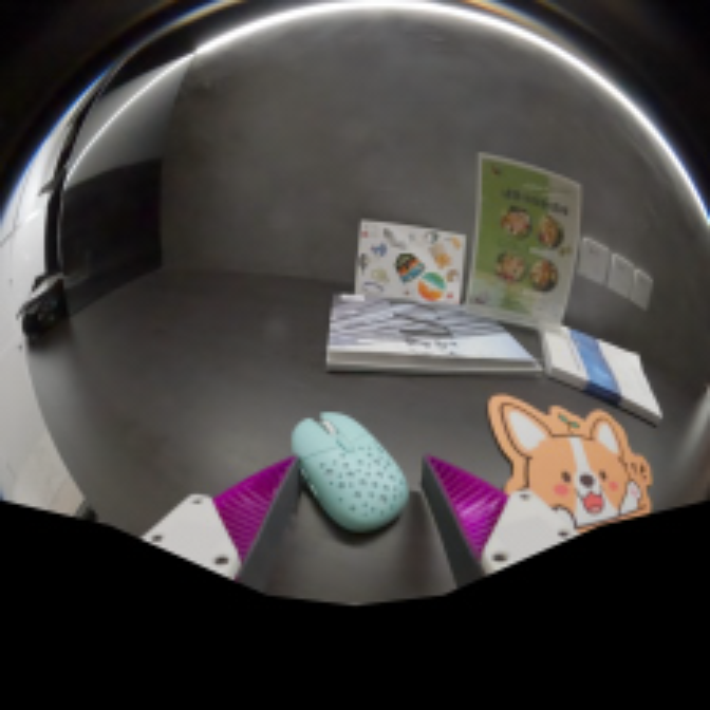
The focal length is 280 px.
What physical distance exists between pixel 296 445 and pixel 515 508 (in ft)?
0.478

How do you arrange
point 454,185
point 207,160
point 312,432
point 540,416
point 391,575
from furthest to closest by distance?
point 207,160 → point 454,185 → point 540,416 → point 312,432 → point 391,575

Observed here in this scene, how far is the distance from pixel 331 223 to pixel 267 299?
0.721 ft

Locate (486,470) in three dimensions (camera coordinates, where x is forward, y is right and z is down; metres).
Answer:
(0.204, 0.112, 0.100)

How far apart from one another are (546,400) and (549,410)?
0.021m

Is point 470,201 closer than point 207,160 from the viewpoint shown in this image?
Yes

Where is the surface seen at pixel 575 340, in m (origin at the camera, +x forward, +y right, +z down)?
(0.413, 0.430, -0.026)

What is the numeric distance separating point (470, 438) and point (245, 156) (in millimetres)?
742

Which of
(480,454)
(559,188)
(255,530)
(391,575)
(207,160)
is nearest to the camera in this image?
(255,530)

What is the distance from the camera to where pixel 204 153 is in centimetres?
52.7

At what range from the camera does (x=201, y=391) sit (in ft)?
0.863

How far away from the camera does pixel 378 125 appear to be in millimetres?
423

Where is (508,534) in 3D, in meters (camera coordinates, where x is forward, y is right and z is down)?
(0.068, 0.052, 0.061)

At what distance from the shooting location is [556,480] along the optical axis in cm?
18.3

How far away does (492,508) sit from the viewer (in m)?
0.089

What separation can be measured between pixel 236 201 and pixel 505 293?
658mm

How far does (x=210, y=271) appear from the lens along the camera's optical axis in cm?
68.4

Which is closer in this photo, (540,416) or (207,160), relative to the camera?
(540,416)

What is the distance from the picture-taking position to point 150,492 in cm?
14.9

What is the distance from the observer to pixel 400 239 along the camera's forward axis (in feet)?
1.639

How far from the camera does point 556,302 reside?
16.78 inches

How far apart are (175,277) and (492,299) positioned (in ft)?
2.602

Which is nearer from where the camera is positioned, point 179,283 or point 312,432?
point 312,432
